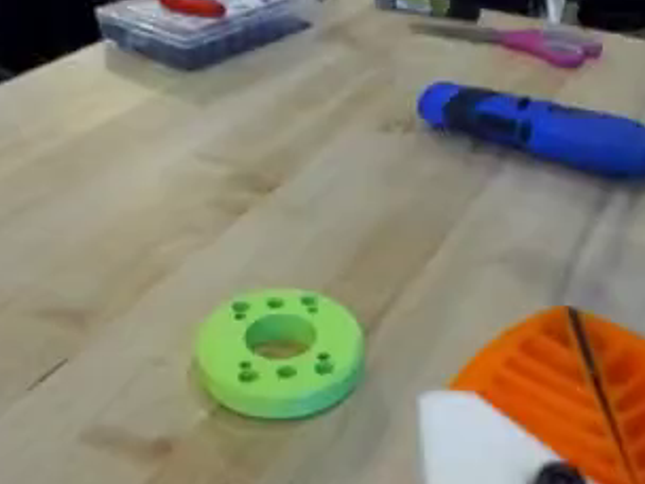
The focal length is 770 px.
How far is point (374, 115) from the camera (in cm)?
69.6
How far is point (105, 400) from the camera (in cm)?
40.1
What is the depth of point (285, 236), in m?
0.530
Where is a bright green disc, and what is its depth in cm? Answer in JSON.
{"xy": [279, 338], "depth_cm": 43.7}
